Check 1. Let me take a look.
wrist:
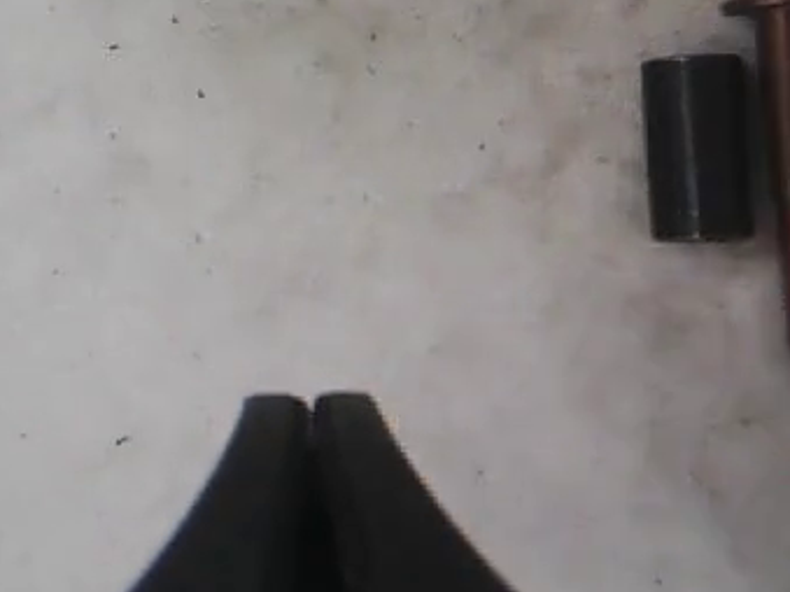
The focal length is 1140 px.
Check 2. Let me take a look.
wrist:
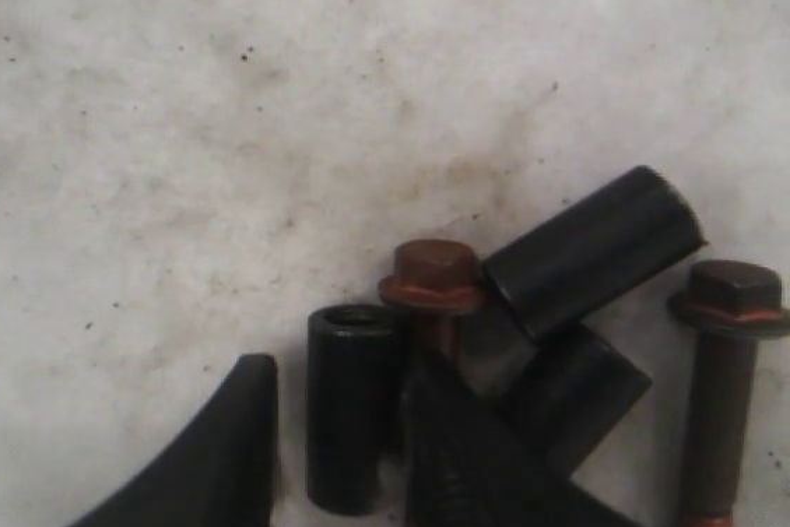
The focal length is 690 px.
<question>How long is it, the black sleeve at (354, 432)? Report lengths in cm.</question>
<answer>About 3.6 centimeters.</answer>
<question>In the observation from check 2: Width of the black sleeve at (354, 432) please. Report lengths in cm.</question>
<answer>It measures about 1.6 centimeters.</answer>
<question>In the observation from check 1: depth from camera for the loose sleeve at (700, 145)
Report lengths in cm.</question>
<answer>Somewhere near 20.7 centimeters.</answer>
